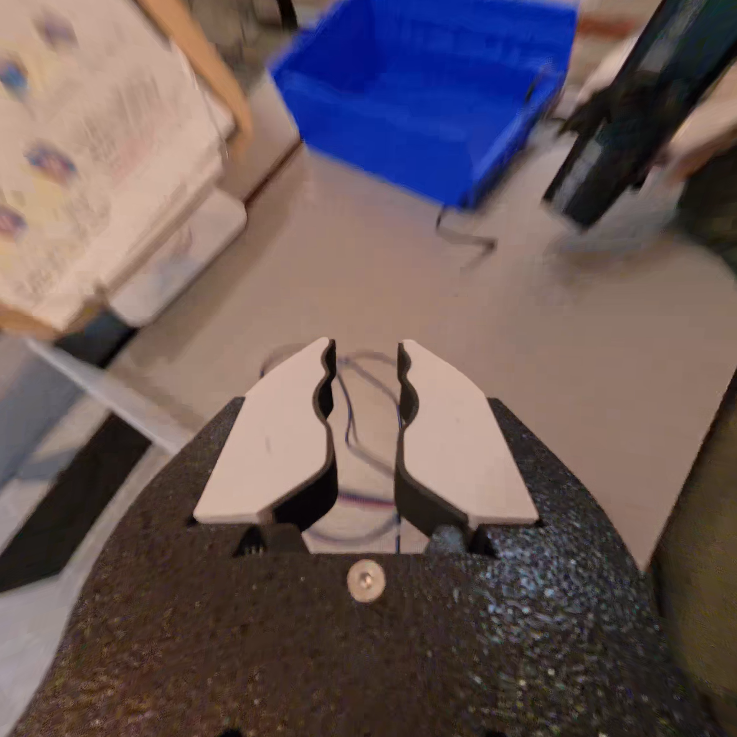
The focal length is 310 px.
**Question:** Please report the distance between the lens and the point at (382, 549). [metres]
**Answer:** 0.282 m.

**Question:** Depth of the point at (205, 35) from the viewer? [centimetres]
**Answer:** 198.5 cm.

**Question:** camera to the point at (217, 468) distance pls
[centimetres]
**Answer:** 7.2 cm.

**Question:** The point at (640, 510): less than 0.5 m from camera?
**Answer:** Yes.

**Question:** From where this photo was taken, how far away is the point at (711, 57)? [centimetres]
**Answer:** 16.7 cm.

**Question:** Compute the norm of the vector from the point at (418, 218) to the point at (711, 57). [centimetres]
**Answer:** 25.6 cm.

